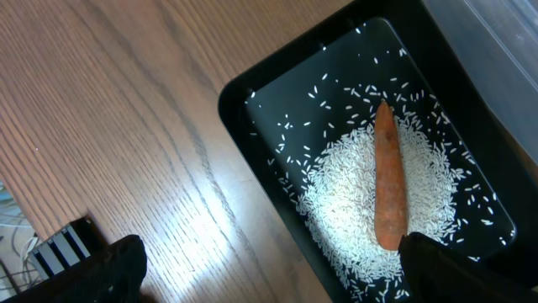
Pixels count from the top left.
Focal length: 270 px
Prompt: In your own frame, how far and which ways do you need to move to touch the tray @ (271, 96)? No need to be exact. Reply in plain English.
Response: Should be 0 cm to the right, 0 cm up and 19 cm forward.

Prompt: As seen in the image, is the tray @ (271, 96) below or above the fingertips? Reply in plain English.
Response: The tray @ (271, 96) appears above the fingertips in the image.

